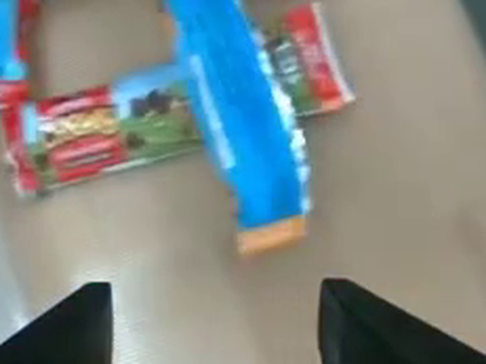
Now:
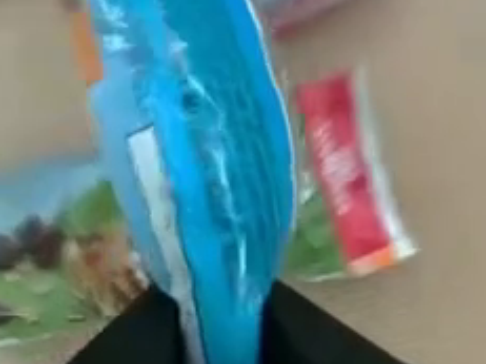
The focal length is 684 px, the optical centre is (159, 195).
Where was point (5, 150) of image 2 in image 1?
[131, 63]
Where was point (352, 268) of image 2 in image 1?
[323, 107]
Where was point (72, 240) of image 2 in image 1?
[175, 99]
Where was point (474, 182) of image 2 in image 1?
[386, 62]
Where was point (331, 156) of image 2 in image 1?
[306, 50]
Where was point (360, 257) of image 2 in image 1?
[327, 101]
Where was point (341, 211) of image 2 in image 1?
[314, 78]
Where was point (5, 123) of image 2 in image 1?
[131, 49]
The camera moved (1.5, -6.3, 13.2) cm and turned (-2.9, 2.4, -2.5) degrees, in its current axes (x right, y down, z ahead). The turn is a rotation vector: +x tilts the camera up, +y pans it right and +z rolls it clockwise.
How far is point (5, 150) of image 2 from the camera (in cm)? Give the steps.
Same point in image 1: (131, 63)
Lens distortion: small
Corrected for the turn = (131, 63) rotated by (2.9, -2.4, 2.5) degrees = (108, 25)
Parallax in y = 25 - 150 = -125 px
Pixels from centre = 25 - 195 = -170 px
Depth = (focal length * move down - pixels from centre * move ahead) / parallax = (684 * (-6.3) - (-170) * 13.2) / (-125) = (-4309.2 - (-2244)) / (-125) = -2065.2 / (-125) = 16.5 cm
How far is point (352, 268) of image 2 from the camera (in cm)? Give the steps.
Same point in image 1: (323, 107)
Lens distortion: small
Corrected for the turn = (323, 107) rotated by (2.9, -2.4, 2.5) degrees = (299, 79)
Parallax in y = 79 - 268 = -189 px
Pixels from centre = 79 - 195 = -116 px
Depth = (focal length * move down - pixels from centre * move ahead) / parallax = (684 * (-6.3) - (-116) * 13.2) / (-189) = (-4309.2 - (-1531.2)) / (-189) = -2778 / (-189) = 14.7 cm
